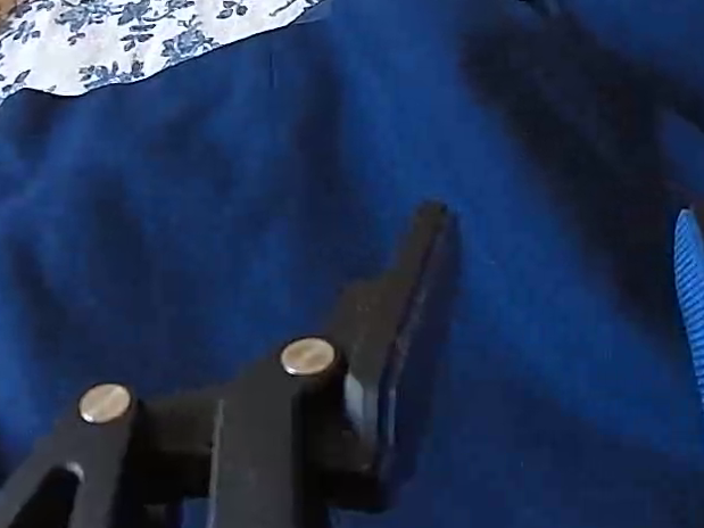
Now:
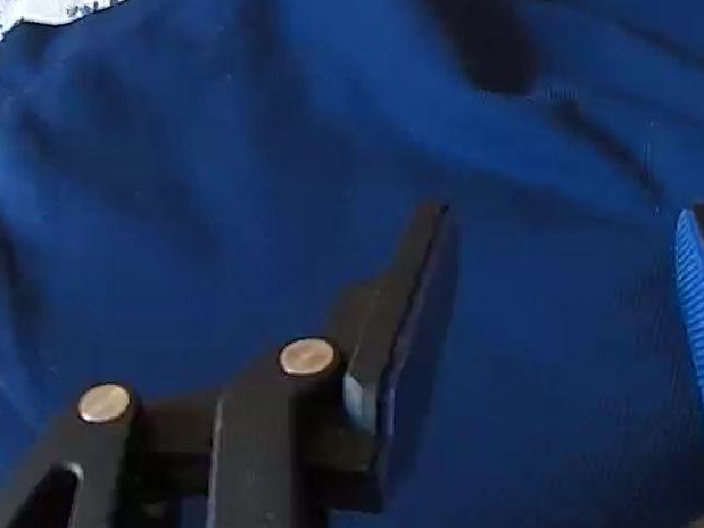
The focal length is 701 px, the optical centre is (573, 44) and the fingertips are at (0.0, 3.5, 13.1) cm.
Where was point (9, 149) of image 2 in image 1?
[0, 286]
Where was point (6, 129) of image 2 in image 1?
out of view
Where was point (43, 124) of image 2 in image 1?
[43, 258]
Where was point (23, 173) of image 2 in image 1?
[15, 329]
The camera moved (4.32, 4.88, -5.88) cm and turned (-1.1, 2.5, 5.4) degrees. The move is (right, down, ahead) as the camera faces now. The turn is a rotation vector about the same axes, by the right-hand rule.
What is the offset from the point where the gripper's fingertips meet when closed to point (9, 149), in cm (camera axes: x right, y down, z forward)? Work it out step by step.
In image 1: (0, 286)
Lens distortion: too large to triangulate
Estimated depth ≈ 19.3 cm
Right of the camera ≈ -20.7 cm
Down from the camera ≈ 3.8 cm
Offset = (right, down, depth) - fingertips = (-20.7, 3.8, 19.3) - (0.0, 3.5, 13.1) = (-20.7, 0.3, 6.2) cm
Would the fingertips close on that exact spot? no
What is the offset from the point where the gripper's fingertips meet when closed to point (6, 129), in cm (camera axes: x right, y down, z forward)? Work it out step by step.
In image 1: out of view, so can't triangulate
Estimated depth ≈ 20.2 cm
Right of the camera ≈ -21.8 cm
Down from the camera ≈ 3.2 cm
Offset = (right, down, depth) - fingertips = (-21.8, 3.2, 20.2) - (0.0, 3.5, 13.1) = (-21.8, -0.3, 7.1) cm
Would the fingertips close on that exact spot? no
